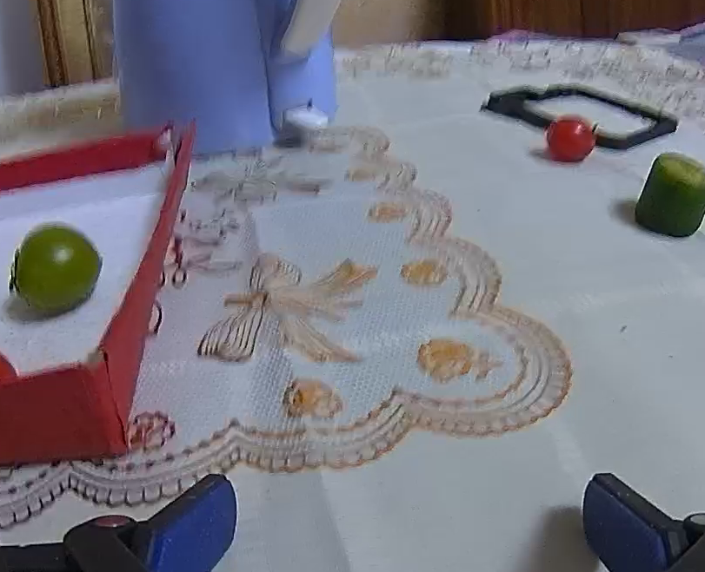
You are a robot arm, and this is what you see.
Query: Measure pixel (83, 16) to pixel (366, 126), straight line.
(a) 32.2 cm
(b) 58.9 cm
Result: b
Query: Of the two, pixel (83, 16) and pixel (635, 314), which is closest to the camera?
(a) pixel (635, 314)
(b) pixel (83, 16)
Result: a
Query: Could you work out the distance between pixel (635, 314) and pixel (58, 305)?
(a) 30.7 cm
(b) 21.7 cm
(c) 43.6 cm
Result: b
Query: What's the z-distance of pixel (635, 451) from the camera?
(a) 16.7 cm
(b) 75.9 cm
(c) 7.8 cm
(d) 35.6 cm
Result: a
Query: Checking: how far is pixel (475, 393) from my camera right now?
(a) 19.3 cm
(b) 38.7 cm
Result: a
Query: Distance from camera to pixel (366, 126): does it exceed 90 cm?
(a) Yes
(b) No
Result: b
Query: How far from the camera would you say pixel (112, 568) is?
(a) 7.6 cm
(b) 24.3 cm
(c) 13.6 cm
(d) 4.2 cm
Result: a
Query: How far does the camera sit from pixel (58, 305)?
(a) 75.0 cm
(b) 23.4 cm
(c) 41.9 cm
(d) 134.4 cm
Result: b
